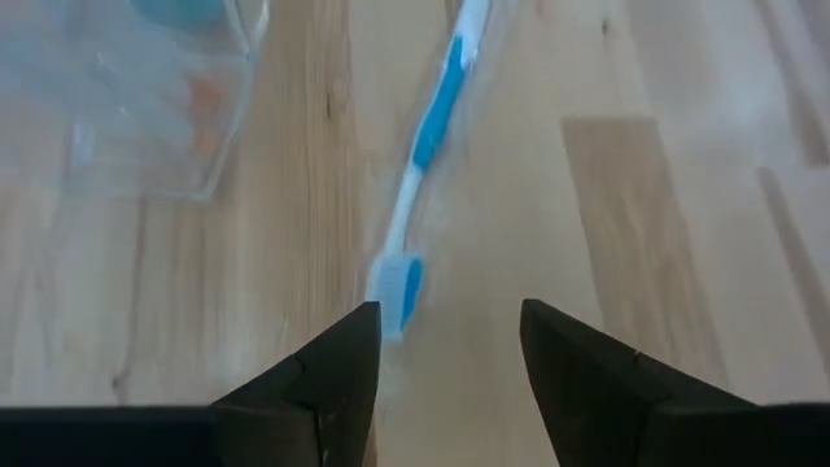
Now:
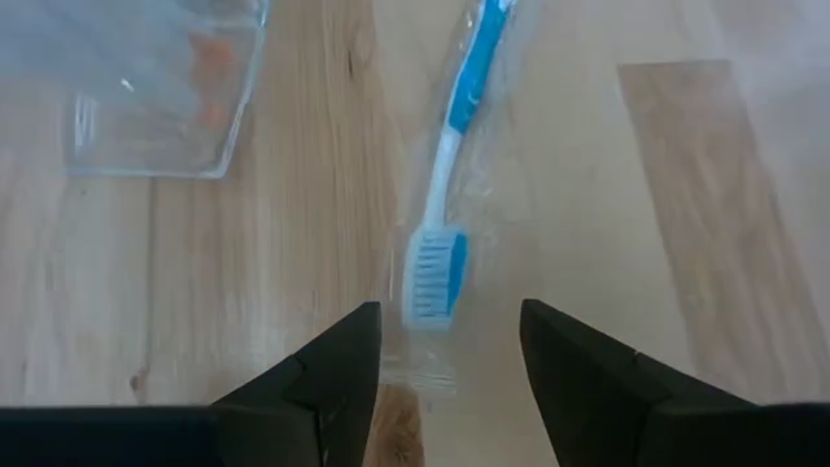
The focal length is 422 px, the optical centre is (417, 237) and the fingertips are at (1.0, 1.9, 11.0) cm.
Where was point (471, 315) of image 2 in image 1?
[423, 332]
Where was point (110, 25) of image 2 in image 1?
[112, 59]
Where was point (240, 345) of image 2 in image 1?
[216, 354]
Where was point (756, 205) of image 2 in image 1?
[671, 241]
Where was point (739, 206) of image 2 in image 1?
[658, 243]
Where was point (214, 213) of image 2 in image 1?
[198, 233]
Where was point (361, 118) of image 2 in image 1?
[335, 154]
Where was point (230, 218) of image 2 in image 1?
[213, 238]
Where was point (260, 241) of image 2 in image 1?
[239, 261]
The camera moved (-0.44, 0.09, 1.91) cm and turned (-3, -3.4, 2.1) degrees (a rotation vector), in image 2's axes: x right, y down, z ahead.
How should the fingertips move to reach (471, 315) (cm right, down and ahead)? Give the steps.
In image 1: (423, 332)
Lens distortion: small
Corrected for the turn = (423, 332) rotated by (3, 3.4, -2.1) degrees = (451, 309)
Shift in x = 451 − 471 = -20 px
Pixels from centre = 451 − 417 = 34 px
Depth = (focal length × move right − pixels from centre × move ahead) ÷ shift = (422 × (-0.44) − 34 × 1.91) ÷ (-20) = (-185.68 − 64.94) ÷ (-20) = -250.62 ÷ (-20) = 12.5 cm
Right of the camera = (x − centre x) × depth ÷ focal length = (471 − 417) × 12.5 ÷ 422 = 1.6 cm
Down from the camera = (y − centre y) × depth ÷ focal length = (315 − 237) × 12.5 ÷ 422 = 2.3 cm
Offset = (right, down, depth) − fingertips = (1.6, 2.3, 12.5) − (1.0, 1.9, 11.0) = (0.6, 0.4, 1.5) cm
Would closing now pinch that exact spot? maybe
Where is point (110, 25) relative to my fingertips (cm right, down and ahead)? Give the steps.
In image 1: (112, 59)
Lens distortion: small
Corrected for the turn = (112, 59) rotated by (3, 3.4, -2.1) degrees = (136, 51)
Shift in x = 136 − 110 = 26 px
Pixels from centre = 136 − 417 = -281 px
Depth = (focal length × move right − pixels from centre × move ahead) ÷ shift = (422 × (-0.44) − (-281) × 1.91) ÷ 26 = (-185.68 − (-536.71)) ÷ 26 = 351.03 ÷ 26 = 13.5 cm
Right of the camera ≈ -10.0 cm
Down from the camera ≈ -6.9 cm
Offset = (right, down, depth) − fingertips = (-10.0, -6.9, 13.5) − (1.0, 1.9, 11.0) = (-11.0, -8.8, 2.5) cm
Would closing now pinch that exact spot? no
